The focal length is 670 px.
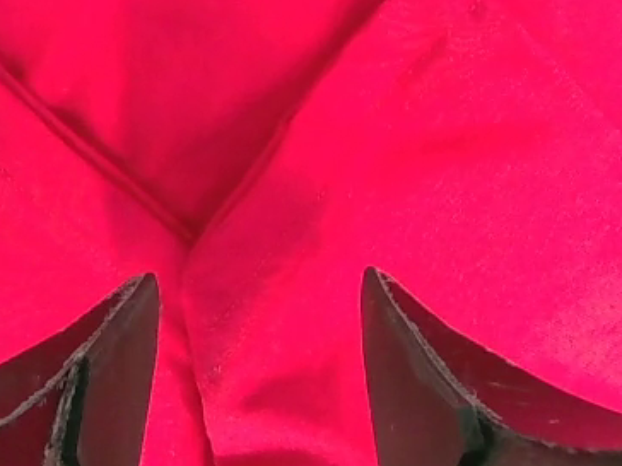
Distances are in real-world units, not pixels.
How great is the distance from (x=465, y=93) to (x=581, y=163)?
0.132 feet

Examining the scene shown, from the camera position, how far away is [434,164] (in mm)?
172

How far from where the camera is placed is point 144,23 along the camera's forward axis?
0.151 metres

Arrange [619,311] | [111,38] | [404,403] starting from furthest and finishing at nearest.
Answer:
[619,311]
[111,38]
[404,403]

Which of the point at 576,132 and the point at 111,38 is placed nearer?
the point at 111,38

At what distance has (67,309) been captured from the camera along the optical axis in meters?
0.168

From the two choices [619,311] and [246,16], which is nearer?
[246,16]

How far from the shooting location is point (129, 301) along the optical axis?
12.7 centimetres

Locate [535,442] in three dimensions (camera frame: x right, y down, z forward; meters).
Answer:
(0.020, 0.019, 0.062)

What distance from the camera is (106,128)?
0.158m

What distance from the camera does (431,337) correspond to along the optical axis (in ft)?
0.360

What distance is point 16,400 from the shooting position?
8.1 centimetres

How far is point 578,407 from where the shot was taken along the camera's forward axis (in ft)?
0.271

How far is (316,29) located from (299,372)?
8.9cm

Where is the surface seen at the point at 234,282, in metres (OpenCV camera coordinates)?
(-0.020, 0.013, 0.171)

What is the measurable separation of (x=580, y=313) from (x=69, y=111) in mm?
150

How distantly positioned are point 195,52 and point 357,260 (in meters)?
0.067

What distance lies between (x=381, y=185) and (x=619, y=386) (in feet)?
0.336

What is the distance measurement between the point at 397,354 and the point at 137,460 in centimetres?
5.4

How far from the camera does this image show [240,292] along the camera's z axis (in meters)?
0.171

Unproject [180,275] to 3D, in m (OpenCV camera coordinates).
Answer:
(-0.033, 0.011, 0.169)

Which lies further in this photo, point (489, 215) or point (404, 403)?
point (489, 215)

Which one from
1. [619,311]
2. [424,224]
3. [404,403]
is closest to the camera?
[404,403]
